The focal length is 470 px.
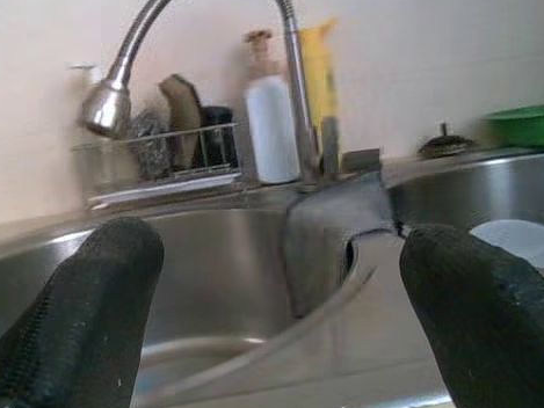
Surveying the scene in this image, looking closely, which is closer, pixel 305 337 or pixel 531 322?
pixel 531 322

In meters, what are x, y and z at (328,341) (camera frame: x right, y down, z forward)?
(0.026, 0.062, 0.218)

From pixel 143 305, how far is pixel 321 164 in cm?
43.5

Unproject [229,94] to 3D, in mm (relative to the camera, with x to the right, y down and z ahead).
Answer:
(-56, -143, 615)

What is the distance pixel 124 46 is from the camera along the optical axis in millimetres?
390

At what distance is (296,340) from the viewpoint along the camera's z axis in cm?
22.4

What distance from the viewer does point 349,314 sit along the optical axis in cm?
24.4

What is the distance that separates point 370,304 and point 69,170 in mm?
485

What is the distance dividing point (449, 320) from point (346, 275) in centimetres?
22.1

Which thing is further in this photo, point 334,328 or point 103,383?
point 334,328

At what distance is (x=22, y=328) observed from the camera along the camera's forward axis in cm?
6.1

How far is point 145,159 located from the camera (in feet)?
1.848

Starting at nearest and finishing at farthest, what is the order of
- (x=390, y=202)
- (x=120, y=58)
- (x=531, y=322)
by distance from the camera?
1. (x=531, y=322)
2. (x=120, y=58)
3. (x=390, y=202)

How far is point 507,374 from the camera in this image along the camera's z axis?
70 mm

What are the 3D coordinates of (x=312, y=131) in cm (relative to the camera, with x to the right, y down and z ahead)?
(4.5, -8.1, 52.8)

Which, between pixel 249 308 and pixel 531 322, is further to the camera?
pixel 249 308

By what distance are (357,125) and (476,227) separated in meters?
0.198

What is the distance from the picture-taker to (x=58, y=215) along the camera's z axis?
0.609m

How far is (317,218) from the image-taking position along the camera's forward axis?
44.3 centimetres

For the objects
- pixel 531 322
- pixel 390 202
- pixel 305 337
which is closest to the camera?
pixel 531 322

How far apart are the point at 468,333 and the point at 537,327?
16 mm

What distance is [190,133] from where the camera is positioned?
1.823 ft

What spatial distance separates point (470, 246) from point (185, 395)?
0.459ft
